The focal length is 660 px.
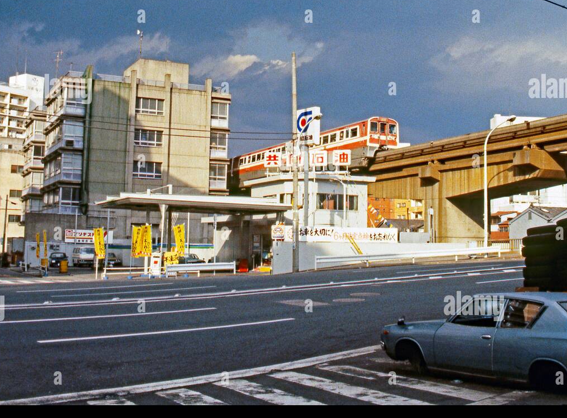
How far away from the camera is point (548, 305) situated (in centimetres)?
861

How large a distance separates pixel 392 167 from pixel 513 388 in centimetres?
5236

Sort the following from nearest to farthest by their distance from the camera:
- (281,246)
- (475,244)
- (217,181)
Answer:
(281,246) → (475,244) → (217,181)

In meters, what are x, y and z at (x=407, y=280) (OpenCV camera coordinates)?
(5.15, 2.97, 27.27)

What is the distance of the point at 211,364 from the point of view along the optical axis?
36.3ft

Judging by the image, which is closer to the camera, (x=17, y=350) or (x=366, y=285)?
(x=17, y=350)

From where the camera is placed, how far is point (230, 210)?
52519 mm

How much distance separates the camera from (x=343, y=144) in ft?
211

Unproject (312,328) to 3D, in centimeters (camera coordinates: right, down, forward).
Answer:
(66, 269, 1494)

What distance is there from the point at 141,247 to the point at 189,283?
10941 mm

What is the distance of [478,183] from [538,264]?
3874cm

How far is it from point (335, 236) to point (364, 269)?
8400 mm

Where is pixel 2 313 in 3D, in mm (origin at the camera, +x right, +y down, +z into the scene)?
(-7058, 2615, 16918)

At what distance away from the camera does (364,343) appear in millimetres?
13182

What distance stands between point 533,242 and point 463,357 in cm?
539

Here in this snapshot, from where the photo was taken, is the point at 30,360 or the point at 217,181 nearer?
the point at 30,360

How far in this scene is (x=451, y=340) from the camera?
9.44m

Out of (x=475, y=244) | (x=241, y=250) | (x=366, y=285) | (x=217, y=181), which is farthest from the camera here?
(x=217, y=181)

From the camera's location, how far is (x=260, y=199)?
52.0m

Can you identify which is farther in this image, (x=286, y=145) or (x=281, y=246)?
(x=286, y=145)

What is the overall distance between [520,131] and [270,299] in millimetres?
31620

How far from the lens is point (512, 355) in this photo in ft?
28.1

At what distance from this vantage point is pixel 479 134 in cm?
4951
